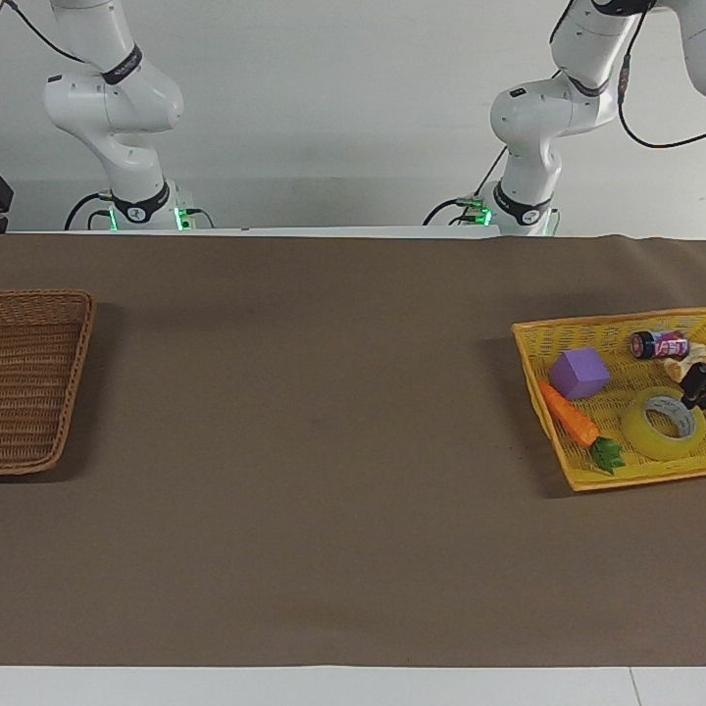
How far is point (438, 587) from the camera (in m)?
0.844
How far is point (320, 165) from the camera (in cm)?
184.8
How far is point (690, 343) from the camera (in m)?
1.045
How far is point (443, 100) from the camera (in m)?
1.684
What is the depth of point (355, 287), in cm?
117.1
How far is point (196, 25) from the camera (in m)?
1.494
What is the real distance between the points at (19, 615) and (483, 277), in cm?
96.0
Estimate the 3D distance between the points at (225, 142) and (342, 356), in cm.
98.4
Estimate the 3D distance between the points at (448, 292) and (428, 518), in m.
0.458
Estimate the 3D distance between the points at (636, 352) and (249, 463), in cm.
69.4
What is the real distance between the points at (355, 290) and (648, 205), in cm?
137.8
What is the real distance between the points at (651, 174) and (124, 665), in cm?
196.8
